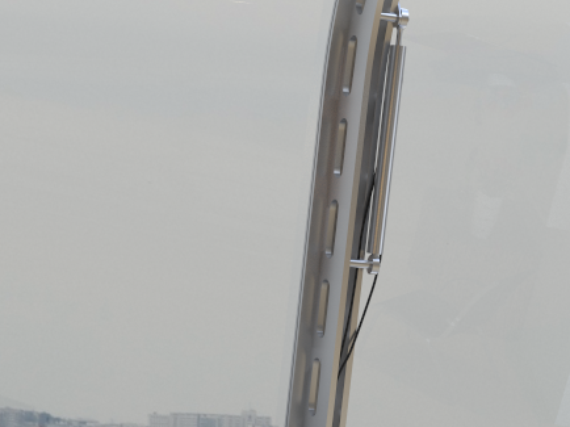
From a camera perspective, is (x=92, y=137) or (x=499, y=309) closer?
(x=92, y=137)

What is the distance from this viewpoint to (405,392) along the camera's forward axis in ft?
15.0

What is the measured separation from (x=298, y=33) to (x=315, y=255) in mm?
823

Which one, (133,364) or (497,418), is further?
(497,418)

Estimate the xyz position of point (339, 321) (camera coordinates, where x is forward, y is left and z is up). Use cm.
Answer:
(413, -19, -38)

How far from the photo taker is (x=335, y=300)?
4172 millimetres

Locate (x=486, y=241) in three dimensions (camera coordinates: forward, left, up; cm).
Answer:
(460, -79, -11)

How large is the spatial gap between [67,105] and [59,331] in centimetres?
81

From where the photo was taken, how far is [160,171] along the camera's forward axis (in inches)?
167

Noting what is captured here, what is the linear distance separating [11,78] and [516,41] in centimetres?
191

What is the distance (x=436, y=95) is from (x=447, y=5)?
0.34 metres

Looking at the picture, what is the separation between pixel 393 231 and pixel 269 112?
0.67m

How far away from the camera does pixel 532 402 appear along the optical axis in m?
4.70

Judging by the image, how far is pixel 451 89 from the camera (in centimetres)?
452

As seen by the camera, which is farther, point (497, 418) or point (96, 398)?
point (497, 418)

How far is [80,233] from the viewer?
4.19 m

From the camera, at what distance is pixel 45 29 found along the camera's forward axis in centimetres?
411

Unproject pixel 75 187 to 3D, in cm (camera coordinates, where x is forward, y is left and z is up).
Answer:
(418, 75, 9)

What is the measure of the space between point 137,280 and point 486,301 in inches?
54.9

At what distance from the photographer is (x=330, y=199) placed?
434 cm

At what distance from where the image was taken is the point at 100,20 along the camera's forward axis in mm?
4152
